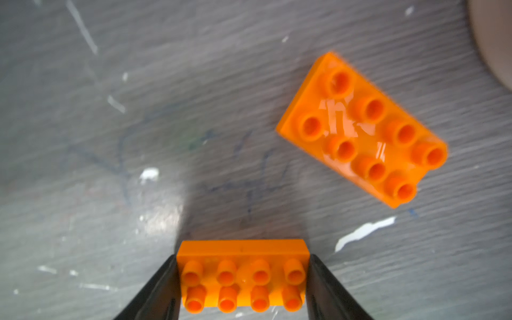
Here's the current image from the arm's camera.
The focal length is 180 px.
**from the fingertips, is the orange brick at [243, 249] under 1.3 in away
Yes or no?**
Yes.

